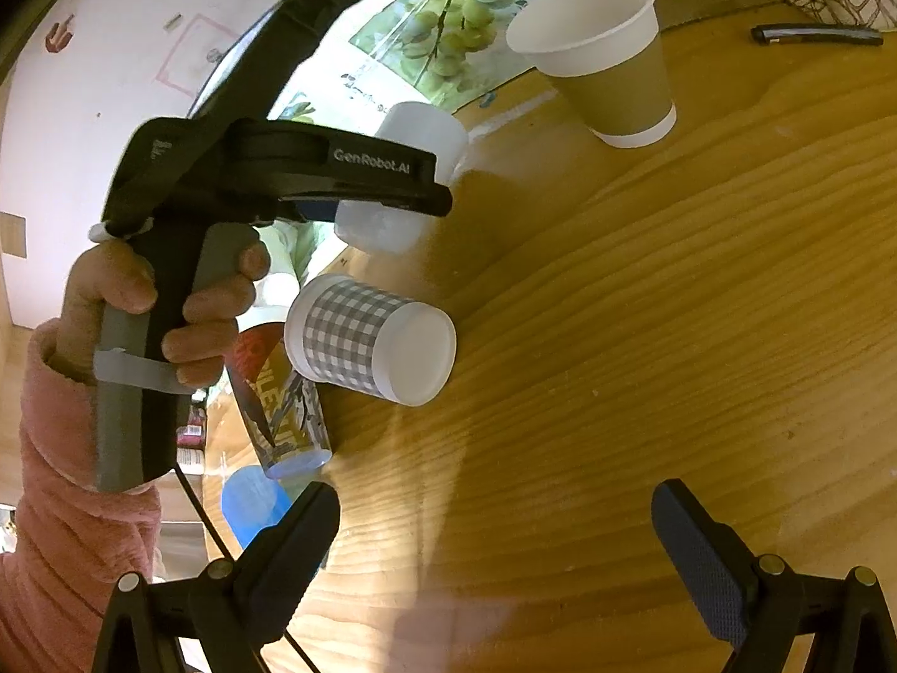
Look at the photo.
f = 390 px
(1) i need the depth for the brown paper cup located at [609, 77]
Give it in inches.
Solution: Depth: 4.9 inches.
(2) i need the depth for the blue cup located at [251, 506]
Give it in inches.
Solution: Depth: 9.8 inches.
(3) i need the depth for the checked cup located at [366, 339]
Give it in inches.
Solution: Depth: 7.0 inches.
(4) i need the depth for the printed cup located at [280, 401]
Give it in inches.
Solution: Depth: 9.2 inches.
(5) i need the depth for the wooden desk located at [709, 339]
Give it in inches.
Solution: Depth: 5.7 inches.
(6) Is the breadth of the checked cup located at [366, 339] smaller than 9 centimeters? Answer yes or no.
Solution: Yes.
